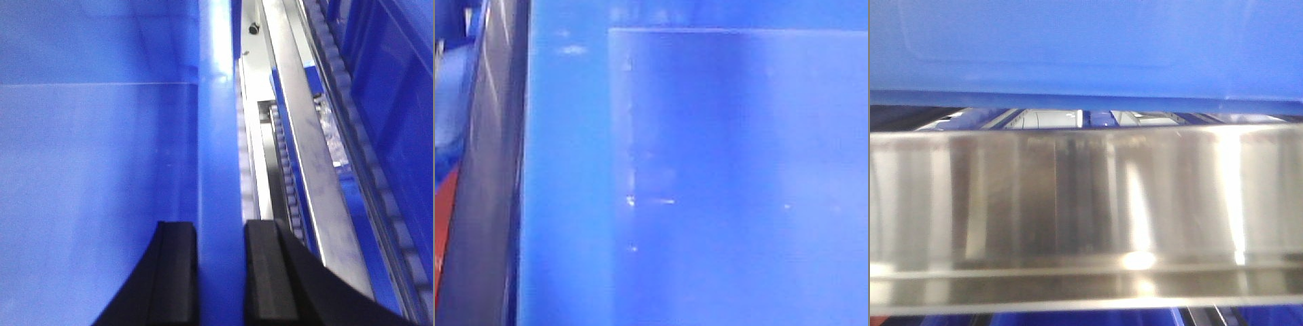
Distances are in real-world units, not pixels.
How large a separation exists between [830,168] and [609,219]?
0.21 m

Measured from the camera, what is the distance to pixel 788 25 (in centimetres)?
34.5

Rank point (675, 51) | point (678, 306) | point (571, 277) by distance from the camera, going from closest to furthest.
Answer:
point (571, 277)
point (678, 306)
point (675, 51)

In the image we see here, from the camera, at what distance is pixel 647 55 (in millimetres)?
335

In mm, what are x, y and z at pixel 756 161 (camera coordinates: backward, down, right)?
(-312, -1, 45)

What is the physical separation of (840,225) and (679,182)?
6.8 cm

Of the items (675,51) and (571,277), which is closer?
(571,277)

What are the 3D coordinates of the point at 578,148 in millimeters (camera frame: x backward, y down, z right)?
(-133, -3, -14)

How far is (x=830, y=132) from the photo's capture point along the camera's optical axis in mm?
324

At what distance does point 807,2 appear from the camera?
13.08 inches

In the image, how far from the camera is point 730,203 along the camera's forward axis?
0.987 feet

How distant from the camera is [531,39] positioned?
15.2 cm

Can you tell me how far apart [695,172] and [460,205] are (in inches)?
4.83

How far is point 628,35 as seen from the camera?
344 mm

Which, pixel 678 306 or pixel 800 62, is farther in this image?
pixel 800 62

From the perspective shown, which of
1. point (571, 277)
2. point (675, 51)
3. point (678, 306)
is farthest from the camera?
point (675, 51)

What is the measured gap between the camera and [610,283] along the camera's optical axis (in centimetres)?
11.6

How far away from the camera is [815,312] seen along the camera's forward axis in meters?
0.28

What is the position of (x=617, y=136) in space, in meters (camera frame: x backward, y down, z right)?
(-0.316, -0.012, -0.015)

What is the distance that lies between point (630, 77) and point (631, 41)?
0.02 m

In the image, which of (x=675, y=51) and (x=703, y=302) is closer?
(x=703, y=302)

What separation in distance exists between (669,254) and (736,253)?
0.03m

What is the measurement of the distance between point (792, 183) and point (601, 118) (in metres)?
0.18
